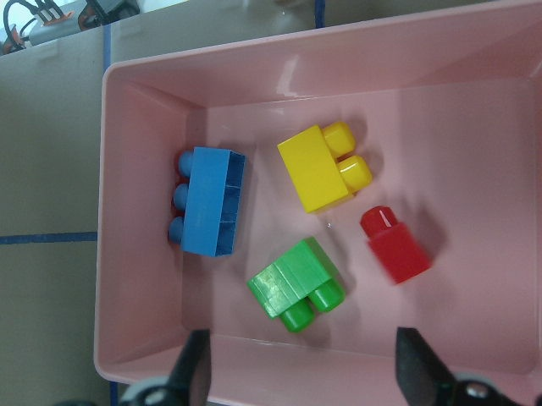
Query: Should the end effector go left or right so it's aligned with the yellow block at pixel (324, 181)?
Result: The answer is right.
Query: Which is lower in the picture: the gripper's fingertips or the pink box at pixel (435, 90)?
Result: In the picture, the gripper's fingertips appear lower than the pink box at pixel (435, 90).
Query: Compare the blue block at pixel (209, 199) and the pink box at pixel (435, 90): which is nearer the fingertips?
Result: The nearer one: the blue block.
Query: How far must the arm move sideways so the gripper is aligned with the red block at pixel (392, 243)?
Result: From here, 75 millimetres right.
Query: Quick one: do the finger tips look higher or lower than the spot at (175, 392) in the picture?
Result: The finger tips are higher in the picture.
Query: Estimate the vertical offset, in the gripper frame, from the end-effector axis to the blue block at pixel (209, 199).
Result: You'd move 44 millimetres up.
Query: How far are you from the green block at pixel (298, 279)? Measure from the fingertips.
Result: Roughly 153 millimetres.
